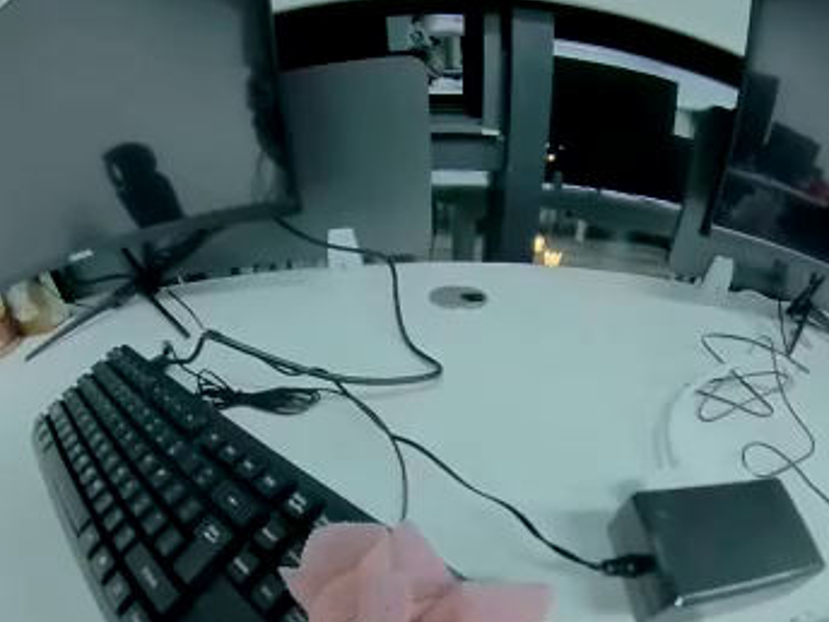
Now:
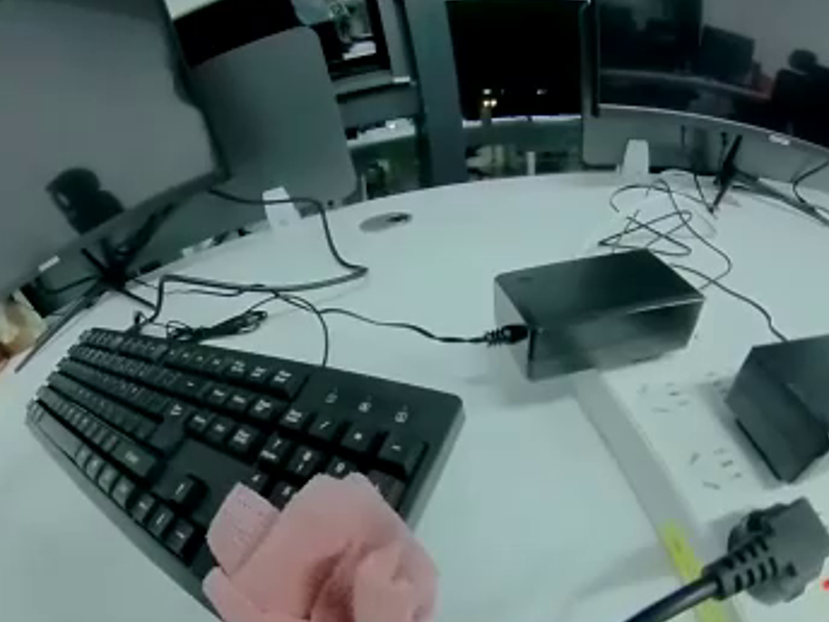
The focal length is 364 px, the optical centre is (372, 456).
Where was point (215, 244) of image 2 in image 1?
[267, 271]
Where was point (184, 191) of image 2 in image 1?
[246, 215]
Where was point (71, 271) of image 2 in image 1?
[105, 265]
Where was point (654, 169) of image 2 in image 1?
[733, 289]
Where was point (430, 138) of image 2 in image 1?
[506, 196]
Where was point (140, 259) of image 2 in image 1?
[183, 267]
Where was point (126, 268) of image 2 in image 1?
[164, 273]
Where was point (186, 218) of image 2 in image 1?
[241, 237]
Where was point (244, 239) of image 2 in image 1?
[299, 274]
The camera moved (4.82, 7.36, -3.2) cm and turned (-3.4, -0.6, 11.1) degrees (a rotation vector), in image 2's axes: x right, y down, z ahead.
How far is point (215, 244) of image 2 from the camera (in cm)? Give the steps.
In image 1: (267, 271)
Lens distortion: too large to triangulate
Depth ≈ 51.8 cm
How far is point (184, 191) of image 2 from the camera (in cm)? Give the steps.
In image 1: (246, 215)
Lens distortion: too large to triangulate
Depth ≈ 35.0 cm
